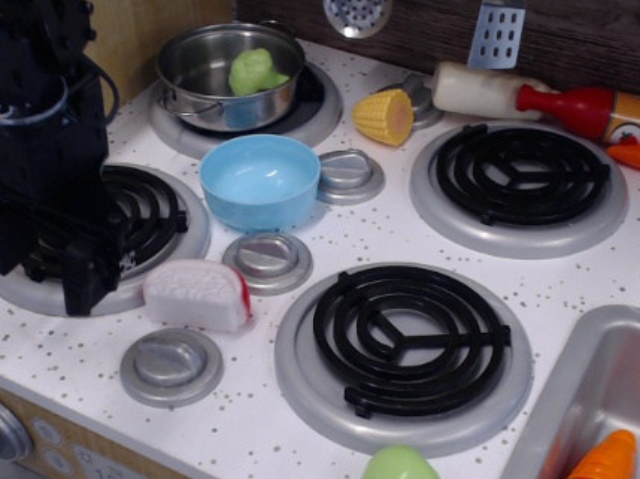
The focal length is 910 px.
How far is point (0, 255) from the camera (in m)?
0.442
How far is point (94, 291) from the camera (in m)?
0.429
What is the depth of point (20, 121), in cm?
35.0
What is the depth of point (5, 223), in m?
0.433
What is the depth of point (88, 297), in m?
0.414
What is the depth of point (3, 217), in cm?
43.1
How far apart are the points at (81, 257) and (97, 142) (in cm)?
5.3
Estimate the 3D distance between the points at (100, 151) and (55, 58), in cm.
6.7
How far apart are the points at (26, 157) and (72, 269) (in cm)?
5.5
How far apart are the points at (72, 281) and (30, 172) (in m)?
0.055
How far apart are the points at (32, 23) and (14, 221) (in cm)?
12.9
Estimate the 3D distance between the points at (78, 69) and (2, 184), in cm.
6.0
